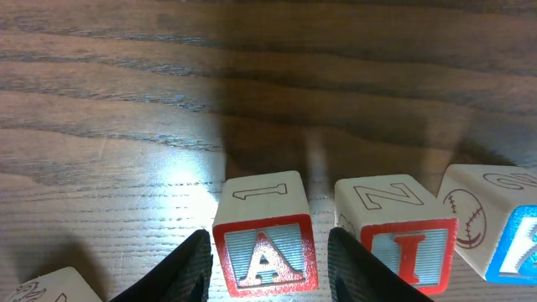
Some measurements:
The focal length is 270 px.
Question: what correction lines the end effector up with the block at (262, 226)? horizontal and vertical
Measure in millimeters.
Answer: left: 1 millimeter and up: 19 millimeters

